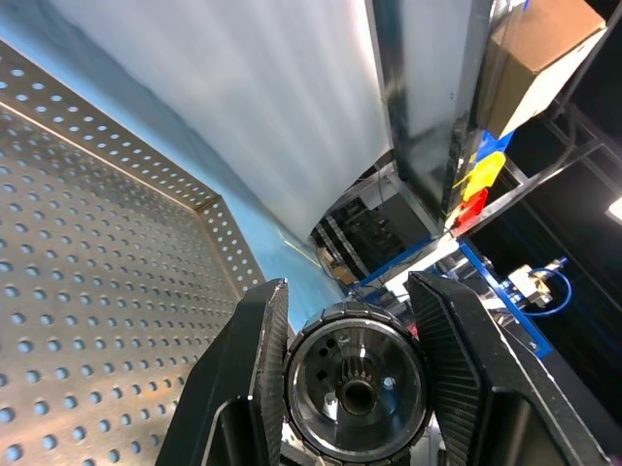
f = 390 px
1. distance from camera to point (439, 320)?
0.077 meters or so.
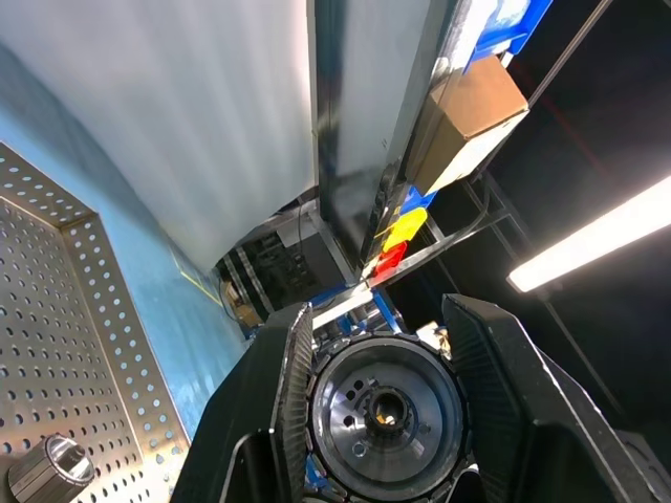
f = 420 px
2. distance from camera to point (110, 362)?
0.357 meters or so.
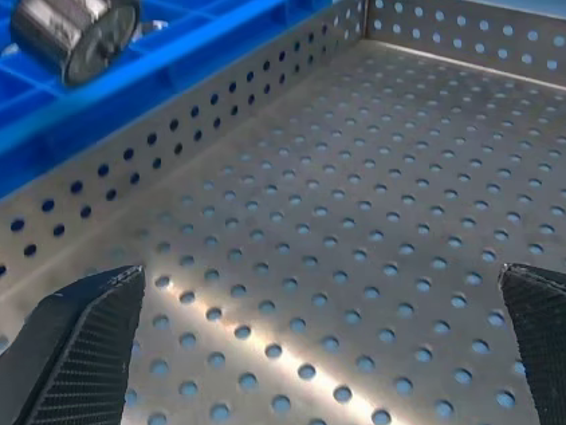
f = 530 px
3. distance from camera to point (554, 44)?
0.348 meters or so.
